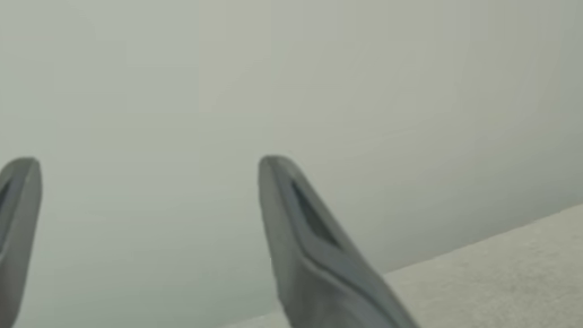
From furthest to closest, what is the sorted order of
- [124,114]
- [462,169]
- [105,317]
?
[462,169]
[105,317]
[124,114]

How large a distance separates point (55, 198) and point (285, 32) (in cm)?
29.7

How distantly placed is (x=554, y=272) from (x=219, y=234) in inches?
12.33

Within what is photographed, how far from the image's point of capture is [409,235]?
76.6cm

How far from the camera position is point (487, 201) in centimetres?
80.2

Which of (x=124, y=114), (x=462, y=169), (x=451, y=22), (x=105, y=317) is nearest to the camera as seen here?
(x=124, y=114)

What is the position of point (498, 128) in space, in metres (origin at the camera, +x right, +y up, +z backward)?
(0.242, 0.045, -0.766)

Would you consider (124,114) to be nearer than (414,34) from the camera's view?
Yes

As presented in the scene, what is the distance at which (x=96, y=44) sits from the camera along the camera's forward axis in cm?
50.8

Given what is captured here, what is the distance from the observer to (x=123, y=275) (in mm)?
613

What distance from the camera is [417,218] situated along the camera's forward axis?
29.96 inches

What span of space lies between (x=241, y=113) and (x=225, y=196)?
9.7 cm

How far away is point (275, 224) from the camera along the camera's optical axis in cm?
10.1

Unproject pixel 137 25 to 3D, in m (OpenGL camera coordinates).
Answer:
(-0.146, 0.137, -0.520)

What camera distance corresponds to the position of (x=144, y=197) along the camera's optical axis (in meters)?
0.59

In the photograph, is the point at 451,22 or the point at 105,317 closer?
the point at 105,317

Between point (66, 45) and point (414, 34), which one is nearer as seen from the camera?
point (66, 45)

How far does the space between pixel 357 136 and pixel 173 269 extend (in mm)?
261

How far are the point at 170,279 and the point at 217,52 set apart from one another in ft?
0.89

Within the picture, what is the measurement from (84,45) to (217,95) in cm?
15.1

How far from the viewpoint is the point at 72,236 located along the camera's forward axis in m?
0.57

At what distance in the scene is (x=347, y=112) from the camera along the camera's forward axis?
0.66 m

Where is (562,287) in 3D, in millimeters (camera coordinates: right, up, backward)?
(195, -92, -485)
